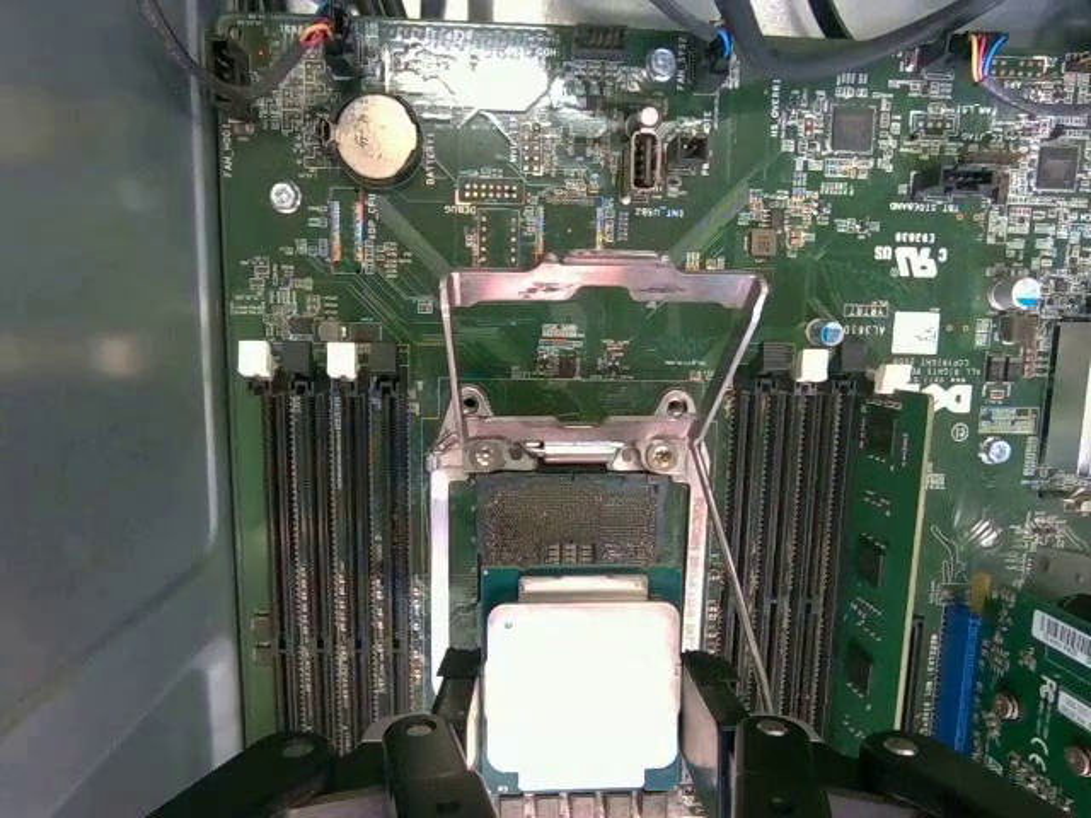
(1) Suppose the photo fades out column by column, beginning on the right. Is the chip located at column 854, row 123 gone before the middle of the picture?
Solution: yes
(2) Is the horizontal gap from the chip located at column 854, row 123 to the left edge bigger than half the image width?
Solution: yes
